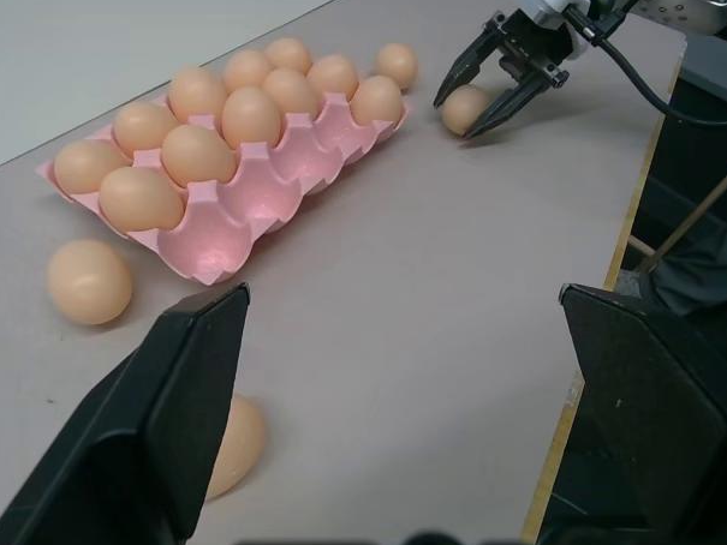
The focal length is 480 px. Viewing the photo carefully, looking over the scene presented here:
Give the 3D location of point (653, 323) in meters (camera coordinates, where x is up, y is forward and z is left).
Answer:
(-0.008, 0.076, -0.047)

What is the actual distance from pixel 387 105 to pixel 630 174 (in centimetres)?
21.5

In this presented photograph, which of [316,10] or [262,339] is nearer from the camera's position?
[262,339]

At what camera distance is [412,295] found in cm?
27.8

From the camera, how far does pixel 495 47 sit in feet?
1.25

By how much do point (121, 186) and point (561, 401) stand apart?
257mm

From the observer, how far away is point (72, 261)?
0.737 feet

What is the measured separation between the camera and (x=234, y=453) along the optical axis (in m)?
0.19

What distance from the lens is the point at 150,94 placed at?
0.38 meters

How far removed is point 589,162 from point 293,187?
0.852 ft

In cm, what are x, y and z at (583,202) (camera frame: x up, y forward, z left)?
(5.4, 36.0, -16.7)

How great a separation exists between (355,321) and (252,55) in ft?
0.71

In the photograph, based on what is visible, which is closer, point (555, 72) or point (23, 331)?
point (23, 331)

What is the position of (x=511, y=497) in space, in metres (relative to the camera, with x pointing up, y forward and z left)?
(-0.102, 0.212, -0.067)

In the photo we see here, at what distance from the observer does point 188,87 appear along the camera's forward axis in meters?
0.31

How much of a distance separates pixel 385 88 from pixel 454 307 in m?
0.18

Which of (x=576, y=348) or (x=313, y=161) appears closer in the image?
(x=576, y=348)

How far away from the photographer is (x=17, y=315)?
237 millimetres

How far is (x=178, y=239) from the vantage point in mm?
259

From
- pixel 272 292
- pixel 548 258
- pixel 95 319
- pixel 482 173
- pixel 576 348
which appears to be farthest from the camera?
pixel 482 173

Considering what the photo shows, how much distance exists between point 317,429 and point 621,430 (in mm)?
160

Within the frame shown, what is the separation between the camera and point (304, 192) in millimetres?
278

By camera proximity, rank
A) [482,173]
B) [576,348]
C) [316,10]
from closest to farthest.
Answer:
[576,348]
[482,173]
[316,10]
